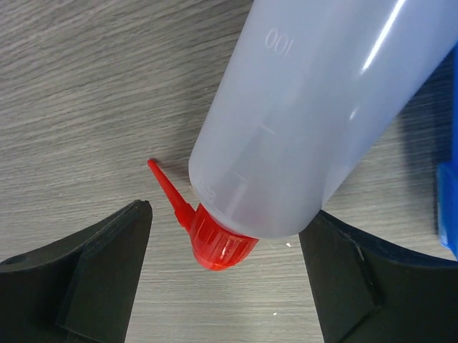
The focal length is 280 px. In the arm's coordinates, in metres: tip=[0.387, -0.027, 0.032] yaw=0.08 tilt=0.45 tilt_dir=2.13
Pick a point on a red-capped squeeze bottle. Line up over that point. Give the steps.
Red-capped squeeze bottle: at (218, 248)
Spot straight below the gripper: (223, 207)
Error right in the image ≈ 0.004 m
Error up in the image ≈ -0.005 m
Image right, in the arm's axes = (cos(yaw), sin(yaw)) = (cos(0.08), sin(0.08)) = (0.997, 0.080)
Image up, in the arm's axes = (-sin(yaw), cos(yaw)) = (-0.080, 0.997)
Move = error right × image right + error up × image up = 0.004 × (0.997, 0.080) + (-0.005) × (-0.080, 0.997) = (0.004, -0.005) m
New position = tip + move = (0.387, -0.027) + (0.004, -0.005) = (0.391, -0.032) m
Distance to move = √(0.004² + (-0.005)²) = 0.006 m
Already lined up (within 0.02 m)? 0.006 < 0.02, so yes
